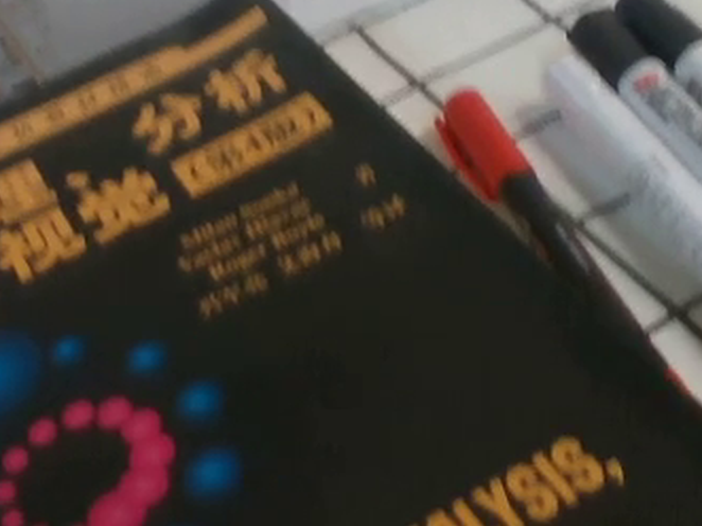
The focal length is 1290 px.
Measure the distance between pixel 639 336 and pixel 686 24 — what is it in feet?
0.419

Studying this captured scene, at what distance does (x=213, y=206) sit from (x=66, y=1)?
7.37 inches

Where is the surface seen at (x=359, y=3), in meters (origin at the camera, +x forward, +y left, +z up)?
(0.430, -0.003, 0.087)

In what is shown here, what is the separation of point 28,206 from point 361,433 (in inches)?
4.90

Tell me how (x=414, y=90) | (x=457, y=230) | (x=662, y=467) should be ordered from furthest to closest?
1. (x=414, y=90)
2. (x=457, y=230)
3. (x=662, y=467)

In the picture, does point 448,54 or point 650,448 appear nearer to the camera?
point 650,448

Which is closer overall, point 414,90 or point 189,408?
point 189,408

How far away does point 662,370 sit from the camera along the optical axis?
254 millimetres

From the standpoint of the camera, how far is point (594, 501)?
9.24 inches

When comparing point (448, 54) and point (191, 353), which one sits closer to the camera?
point (191, 353)

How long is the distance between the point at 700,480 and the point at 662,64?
0.151 m

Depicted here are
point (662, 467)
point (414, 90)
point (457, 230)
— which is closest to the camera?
point (662, 467)

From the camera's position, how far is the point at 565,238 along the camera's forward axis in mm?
310

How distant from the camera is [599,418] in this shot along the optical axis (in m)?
0.247

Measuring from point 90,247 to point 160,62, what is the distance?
7.5 centimetres

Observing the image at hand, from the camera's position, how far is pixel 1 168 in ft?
1.142

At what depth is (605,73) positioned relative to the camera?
0.353 metres

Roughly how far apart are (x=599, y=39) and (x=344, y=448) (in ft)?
0.534

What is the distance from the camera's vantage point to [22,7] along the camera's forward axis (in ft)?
1.556

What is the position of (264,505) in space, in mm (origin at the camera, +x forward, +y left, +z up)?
(250, 17, -47)

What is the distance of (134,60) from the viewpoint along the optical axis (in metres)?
0.372

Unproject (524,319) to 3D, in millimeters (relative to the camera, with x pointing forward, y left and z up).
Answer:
(269, -36, -12)

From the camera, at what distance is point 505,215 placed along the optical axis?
327mm
